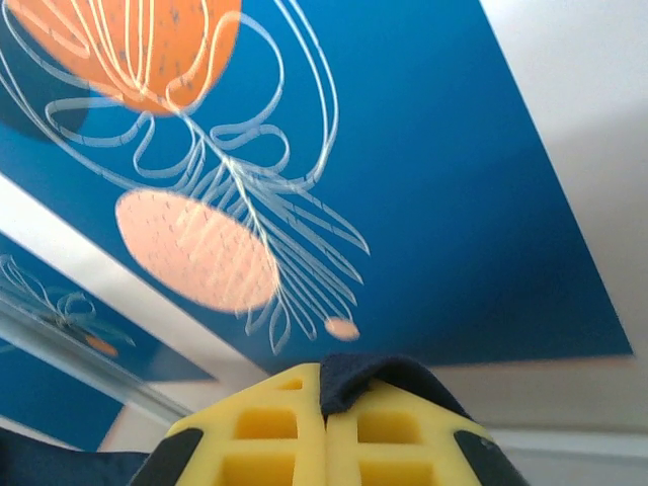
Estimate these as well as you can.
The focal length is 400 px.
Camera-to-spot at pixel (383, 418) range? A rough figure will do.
About 7 cm.
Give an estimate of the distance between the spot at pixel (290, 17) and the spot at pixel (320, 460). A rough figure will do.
About 20 cm.
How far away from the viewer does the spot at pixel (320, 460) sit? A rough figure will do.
About 6 cm.
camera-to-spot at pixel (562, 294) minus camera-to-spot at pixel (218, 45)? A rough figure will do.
About 6 cm.
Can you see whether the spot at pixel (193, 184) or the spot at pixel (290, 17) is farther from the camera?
The spot at pixel (193, 184).
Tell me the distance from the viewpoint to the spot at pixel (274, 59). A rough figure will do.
About 21 cm.
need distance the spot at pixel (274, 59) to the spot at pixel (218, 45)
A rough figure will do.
About 3 cm.
